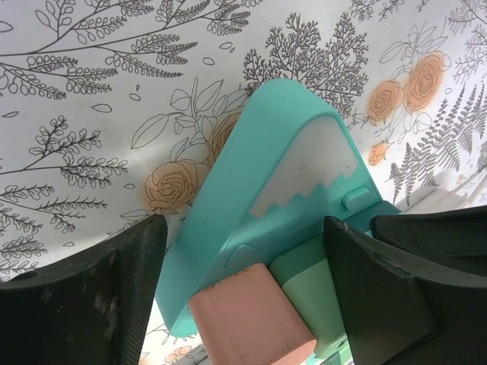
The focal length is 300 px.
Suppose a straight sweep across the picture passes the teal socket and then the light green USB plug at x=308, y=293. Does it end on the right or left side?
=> right
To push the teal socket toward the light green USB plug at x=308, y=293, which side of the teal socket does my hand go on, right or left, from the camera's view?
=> left
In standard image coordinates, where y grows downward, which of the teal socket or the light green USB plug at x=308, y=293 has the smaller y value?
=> the teal socket
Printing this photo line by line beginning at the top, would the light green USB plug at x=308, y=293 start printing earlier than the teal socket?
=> no
